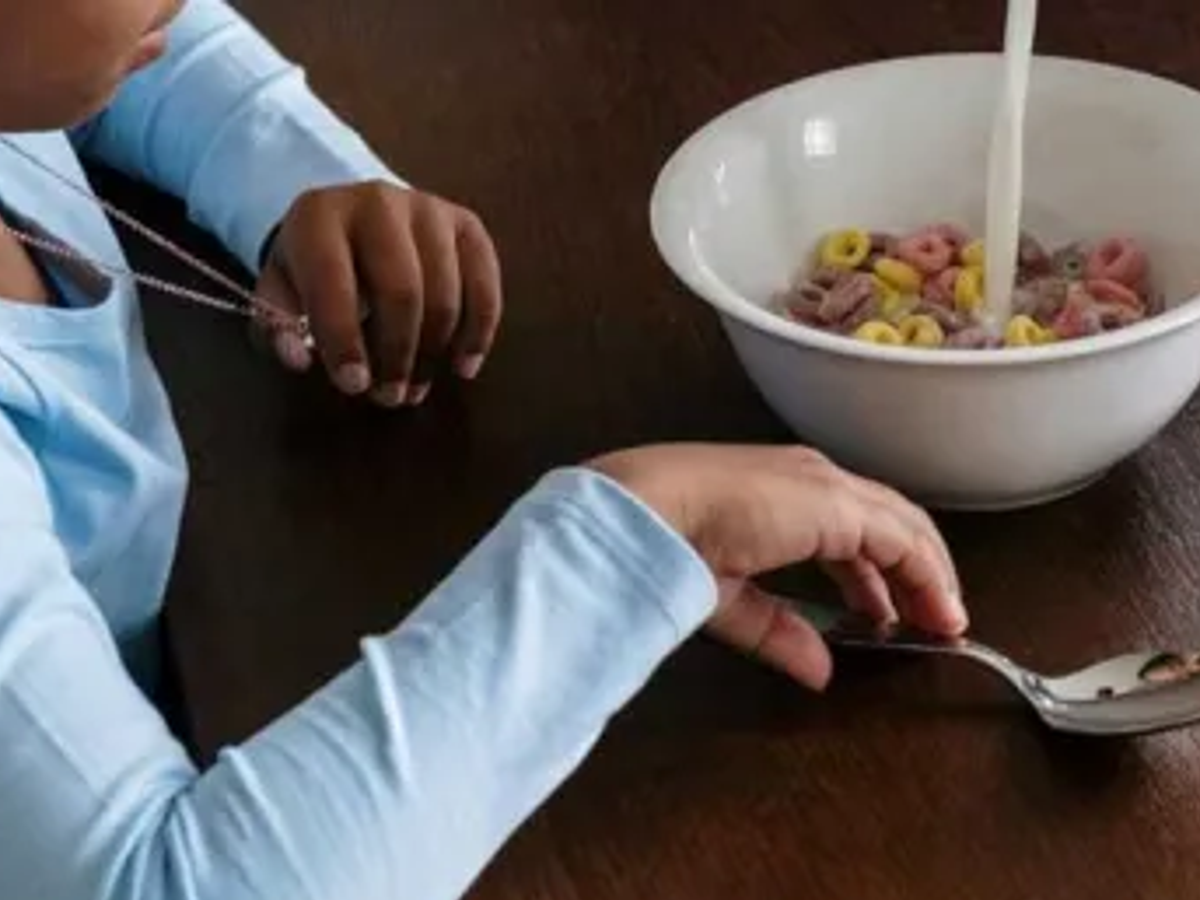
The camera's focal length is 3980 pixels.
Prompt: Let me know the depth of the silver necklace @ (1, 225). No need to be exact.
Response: 111 centimeters

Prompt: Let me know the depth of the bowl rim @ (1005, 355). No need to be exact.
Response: 97 centimeters

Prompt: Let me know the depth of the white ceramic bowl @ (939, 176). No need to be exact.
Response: 111 centimeters

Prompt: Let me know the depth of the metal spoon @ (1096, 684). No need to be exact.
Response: 95 centimeters

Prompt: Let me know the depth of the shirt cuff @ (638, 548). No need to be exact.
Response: 94 centimeters

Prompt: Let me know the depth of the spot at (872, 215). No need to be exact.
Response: 111 centimeters

